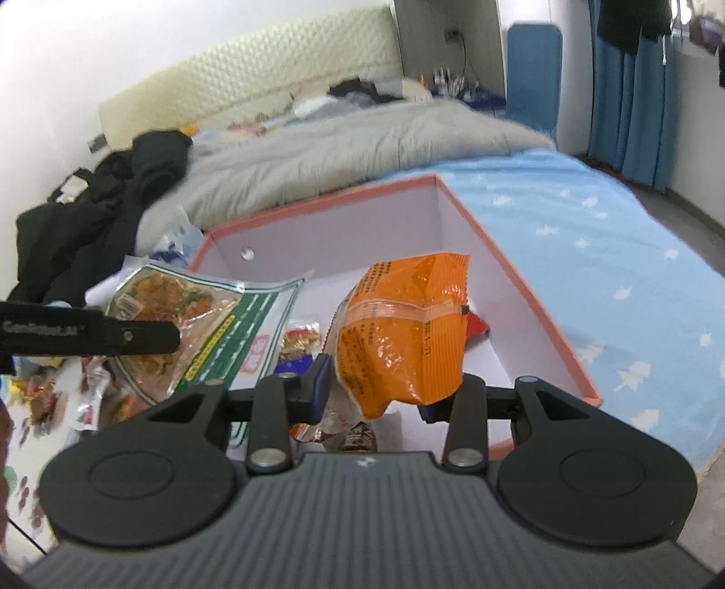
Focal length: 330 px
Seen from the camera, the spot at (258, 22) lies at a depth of 1388 mm.
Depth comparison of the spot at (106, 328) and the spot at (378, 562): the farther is the spot at (106, 328).
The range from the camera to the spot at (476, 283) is 332 mm.
